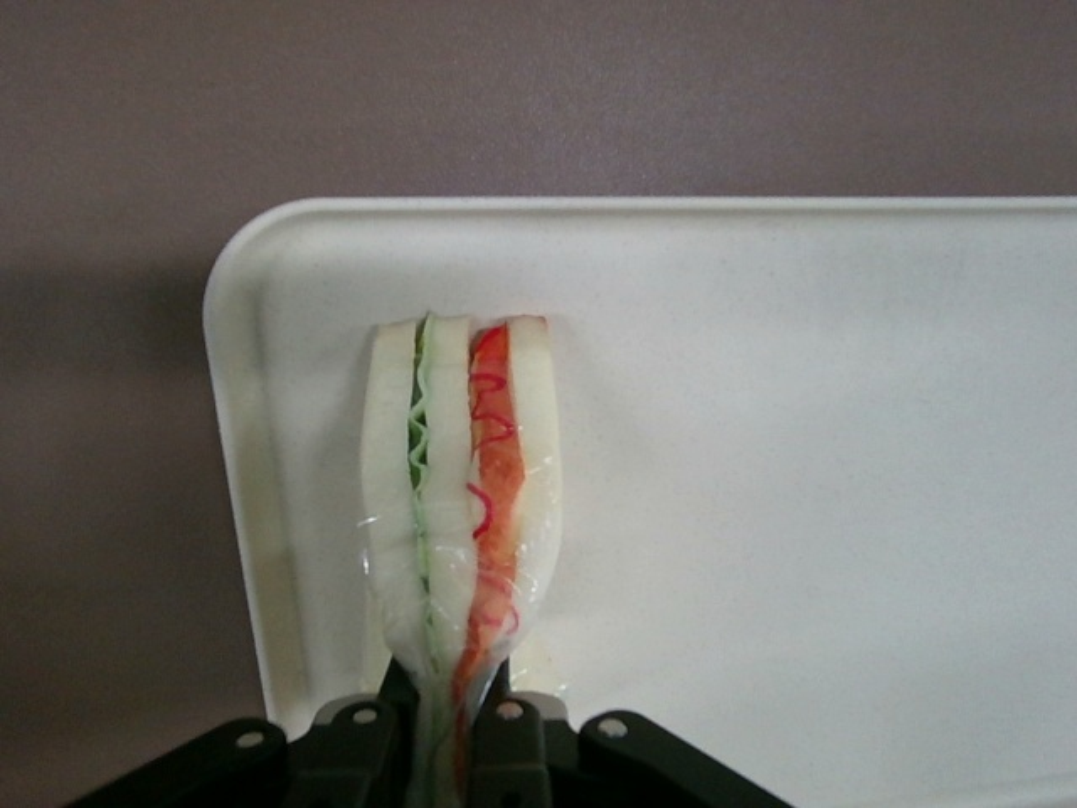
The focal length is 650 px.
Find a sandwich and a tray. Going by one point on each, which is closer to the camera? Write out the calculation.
Sandwich: at (460, 504), depth ≈ 14.3 cm
Tray: at (808, 489), depth ≈ 22.9 cm
Compare the depths: 14.3 < 22.9
Closer: sandwich
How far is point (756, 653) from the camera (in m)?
0.245
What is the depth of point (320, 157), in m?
0.178
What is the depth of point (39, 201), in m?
0.171
